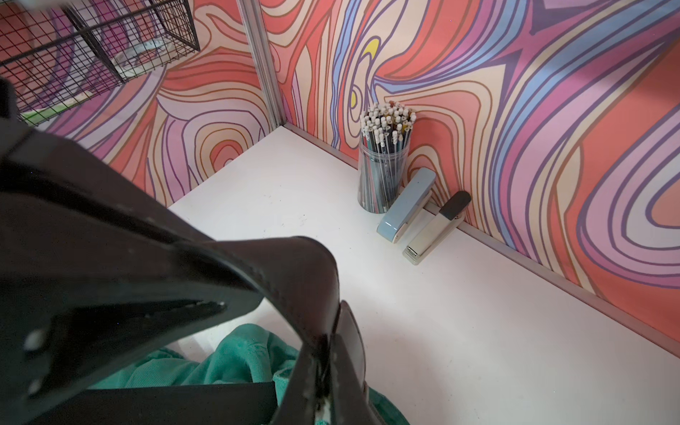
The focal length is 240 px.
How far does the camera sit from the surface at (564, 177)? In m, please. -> 0.36 meters
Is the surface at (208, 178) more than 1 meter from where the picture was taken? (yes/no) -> no
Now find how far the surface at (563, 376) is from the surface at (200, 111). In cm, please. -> 79 centimeters
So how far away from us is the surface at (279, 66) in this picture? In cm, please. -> 60 centimeters
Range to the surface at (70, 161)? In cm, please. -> 6 centimeters
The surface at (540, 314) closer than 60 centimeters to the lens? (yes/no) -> yes
